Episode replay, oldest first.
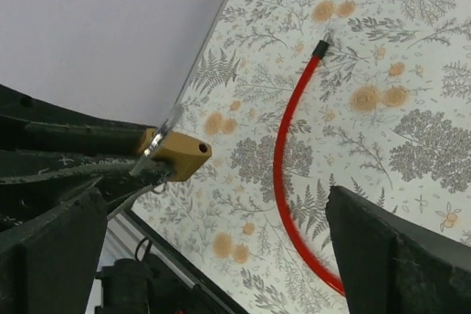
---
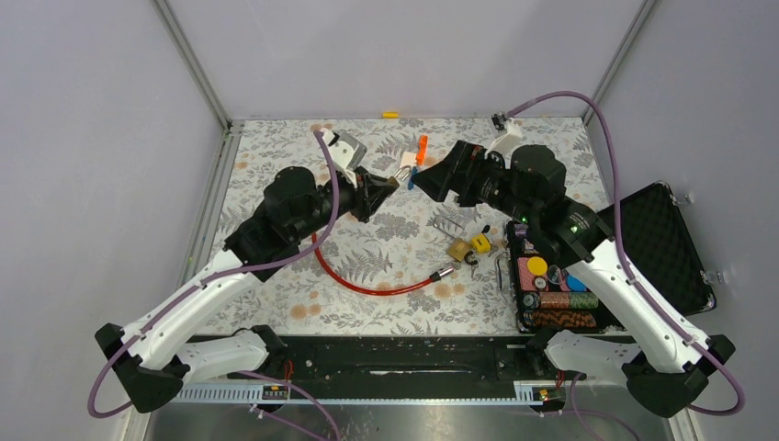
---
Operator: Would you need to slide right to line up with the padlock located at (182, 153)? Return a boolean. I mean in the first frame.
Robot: False
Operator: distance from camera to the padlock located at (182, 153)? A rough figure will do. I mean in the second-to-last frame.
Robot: From the look of it, the padlock located at (182, 153) is 20 centimeters from the camera.
